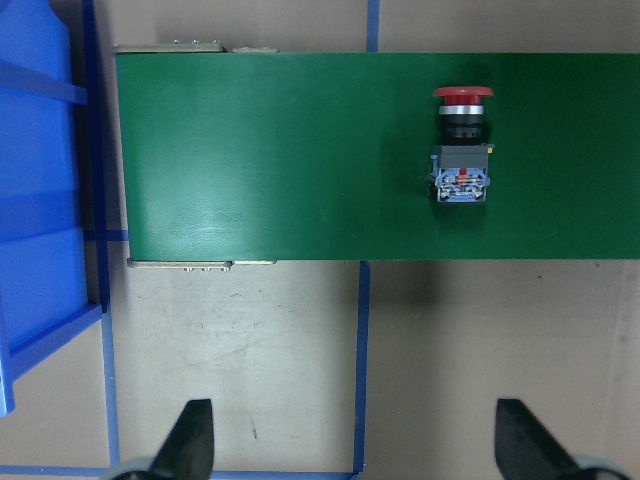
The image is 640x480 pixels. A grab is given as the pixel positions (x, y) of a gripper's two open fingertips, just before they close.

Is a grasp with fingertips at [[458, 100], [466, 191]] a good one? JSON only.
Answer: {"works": false, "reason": "too_narrow"}

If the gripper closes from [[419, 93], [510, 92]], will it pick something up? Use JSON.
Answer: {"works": false, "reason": "slips"}

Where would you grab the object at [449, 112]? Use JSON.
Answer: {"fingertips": [[417, 146], [507, 147]]}

